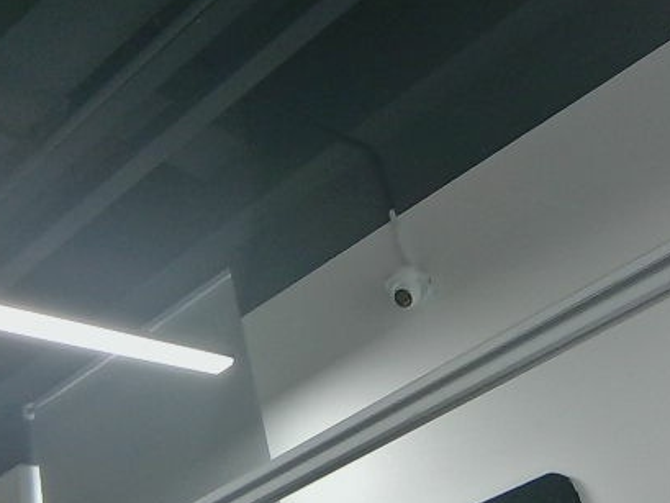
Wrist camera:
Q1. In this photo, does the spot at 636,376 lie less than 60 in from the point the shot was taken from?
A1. no

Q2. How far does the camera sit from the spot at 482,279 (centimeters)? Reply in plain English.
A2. The range from the camera to the spot at 482,279 is 275.8 cm.

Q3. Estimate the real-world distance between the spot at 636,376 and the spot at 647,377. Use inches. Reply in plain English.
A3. The spot at 636,376 and the spot at 647,377 sit about 1.3 in from each other.

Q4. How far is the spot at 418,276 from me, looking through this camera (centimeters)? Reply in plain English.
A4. Relative to the camera, the spot at 418,276 sits at a depth of 285.3 cm.

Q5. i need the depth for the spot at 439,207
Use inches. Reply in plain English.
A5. The spot at 439,207 has a depth from the camera of 117.6 in.

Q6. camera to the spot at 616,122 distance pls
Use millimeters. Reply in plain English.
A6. Looking through the camera, the spot at 616,122 is about 2654 mm away.

